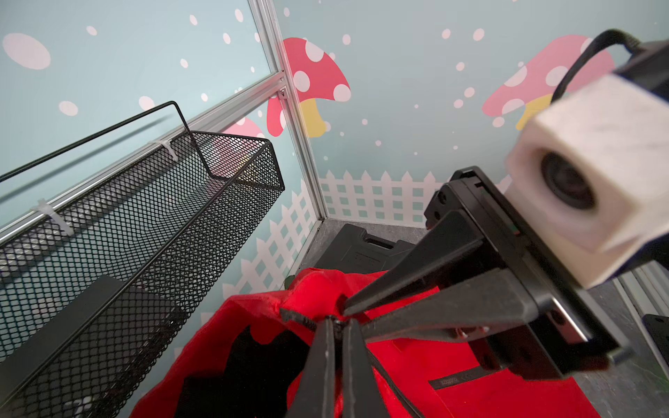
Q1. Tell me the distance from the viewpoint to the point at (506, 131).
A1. roughly 51.1 centimetres

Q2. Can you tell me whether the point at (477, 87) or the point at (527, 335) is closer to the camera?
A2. the point at (527, 335)

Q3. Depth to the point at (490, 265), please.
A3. roughly 11.6 centimetres

